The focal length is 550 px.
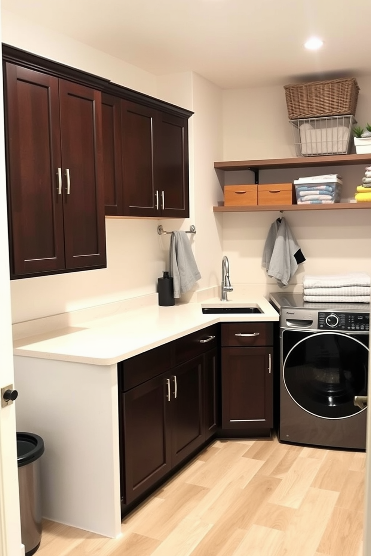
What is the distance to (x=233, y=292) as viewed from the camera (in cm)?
430

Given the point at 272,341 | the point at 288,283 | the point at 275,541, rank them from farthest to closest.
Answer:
1. the point at 288,283
2. the point at 272,341
3. the point at 275,541

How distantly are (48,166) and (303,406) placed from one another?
84.2 inches

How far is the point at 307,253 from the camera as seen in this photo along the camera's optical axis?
4.18m

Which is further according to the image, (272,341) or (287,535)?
(272,341)

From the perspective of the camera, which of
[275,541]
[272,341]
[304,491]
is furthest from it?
[272,341]

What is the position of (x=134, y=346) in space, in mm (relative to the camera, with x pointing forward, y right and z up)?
(2602, -238, -324)

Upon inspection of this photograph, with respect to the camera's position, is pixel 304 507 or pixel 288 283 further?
pixel 288 283

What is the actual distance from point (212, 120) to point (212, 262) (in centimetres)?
105

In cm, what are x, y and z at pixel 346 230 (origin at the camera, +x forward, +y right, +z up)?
(406, 118, 35)

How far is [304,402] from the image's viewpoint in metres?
3.49

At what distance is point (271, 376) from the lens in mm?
3529

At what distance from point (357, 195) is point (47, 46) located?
2163 millimetres

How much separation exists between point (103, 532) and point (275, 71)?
300cm

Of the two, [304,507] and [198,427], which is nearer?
[304,507]

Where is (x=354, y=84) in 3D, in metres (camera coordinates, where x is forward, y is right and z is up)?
(3.71, 1.13, 1.29)

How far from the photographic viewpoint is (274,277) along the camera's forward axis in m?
4.09

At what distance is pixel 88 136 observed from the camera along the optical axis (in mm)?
2691

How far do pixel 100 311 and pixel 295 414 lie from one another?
4.55 ft

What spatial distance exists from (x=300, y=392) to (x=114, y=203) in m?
1.65

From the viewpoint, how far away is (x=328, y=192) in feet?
12.5

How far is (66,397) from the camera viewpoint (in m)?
2.54

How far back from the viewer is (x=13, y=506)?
6.63 ft
